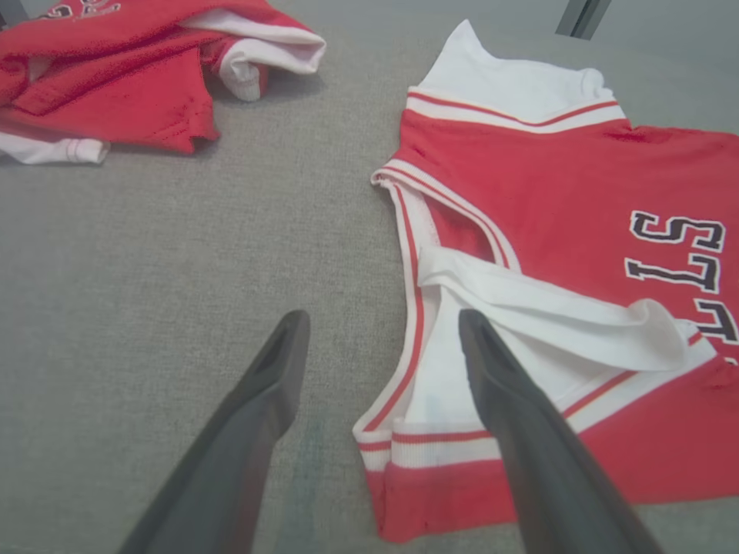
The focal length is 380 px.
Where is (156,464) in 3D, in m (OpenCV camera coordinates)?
(-0.082, 0.072, 0.150)

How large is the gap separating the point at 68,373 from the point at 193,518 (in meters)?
0.14

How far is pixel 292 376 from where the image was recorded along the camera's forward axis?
88mm

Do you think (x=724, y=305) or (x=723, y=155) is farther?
(x=723, y=155)

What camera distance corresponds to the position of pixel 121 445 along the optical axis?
0.498 feet

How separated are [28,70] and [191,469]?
25.0 cm

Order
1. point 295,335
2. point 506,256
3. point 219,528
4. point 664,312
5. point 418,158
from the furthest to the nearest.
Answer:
1. point 418,158
2. point 506,256
3. point 664,312
4. point 295,335
5. point 219,528

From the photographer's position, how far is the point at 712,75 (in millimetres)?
367

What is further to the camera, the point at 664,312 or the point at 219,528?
the point at 664,312

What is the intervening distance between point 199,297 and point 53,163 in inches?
5.02

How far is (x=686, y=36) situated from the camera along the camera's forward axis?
0.60 m

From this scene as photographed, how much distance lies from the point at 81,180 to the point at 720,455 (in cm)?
34.5

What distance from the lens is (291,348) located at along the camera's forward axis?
0.09m

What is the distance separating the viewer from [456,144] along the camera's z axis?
233 mm

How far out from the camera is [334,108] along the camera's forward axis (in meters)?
0.25

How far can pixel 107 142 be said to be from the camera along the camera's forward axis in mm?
219

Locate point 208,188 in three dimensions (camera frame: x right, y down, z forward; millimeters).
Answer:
(-88, -48, 210)

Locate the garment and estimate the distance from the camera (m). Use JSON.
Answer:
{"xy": [591, 177], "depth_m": 0.229}
